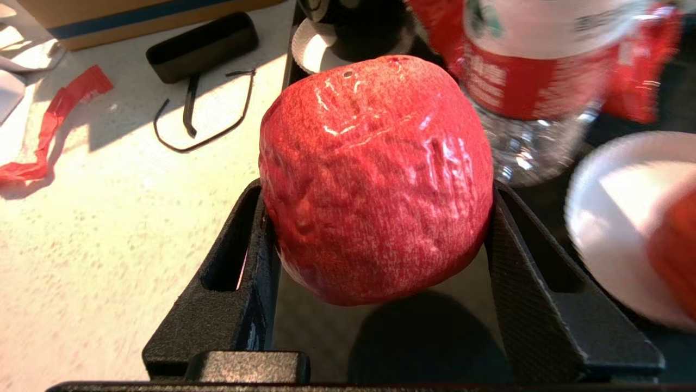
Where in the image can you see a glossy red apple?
(375,175)

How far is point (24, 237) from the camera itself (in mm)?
291

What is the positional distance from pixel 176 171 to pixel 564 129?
284 mm

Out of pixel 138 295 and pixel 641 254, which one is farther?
pixel 138 295

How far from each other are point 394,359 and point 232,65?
0.322 m

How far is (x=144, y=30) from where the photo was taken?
41.2cm

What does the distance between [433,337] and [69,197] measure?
321 mm

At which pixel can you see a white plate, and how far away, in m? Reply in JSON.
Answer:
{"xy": [615, 228], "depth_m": 0.182}

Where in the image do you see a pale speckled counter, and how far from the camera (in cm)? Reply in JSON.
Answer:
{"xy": [109, 228], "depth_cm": 28.1}

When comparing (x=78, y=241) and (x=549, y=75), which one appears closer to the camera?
(x=549, y=75)

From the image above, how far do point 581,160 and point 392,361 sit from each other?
163 mm

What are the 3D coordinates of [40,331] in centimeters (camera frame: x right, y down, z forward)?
(-21.5, 9.6, 24.4)

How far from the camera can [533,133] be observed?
16.5cm

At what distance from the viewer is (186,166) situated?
0.990 ft

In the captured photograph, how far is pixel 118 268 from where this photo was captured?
0.855 ft

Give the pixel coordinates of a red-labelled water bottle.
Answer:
[533, 71]

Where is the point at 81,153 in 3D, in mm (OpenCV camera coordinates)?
(-253, -39, 332)

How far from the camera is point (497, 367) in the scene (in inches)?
6.92

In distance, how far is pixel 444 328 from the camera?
19.0cm

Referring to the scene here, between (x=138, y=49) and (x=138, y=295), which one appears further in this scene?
(x=138, y=49)

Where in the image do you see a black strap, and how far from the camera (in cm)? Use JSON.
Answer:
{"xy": [191, 109], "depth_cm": 33.7}

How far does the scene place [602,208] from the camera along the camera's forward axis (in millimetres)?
188

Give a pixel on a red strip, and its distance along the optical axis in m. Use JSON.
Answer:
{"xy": [48, 124], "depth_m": 0.345}
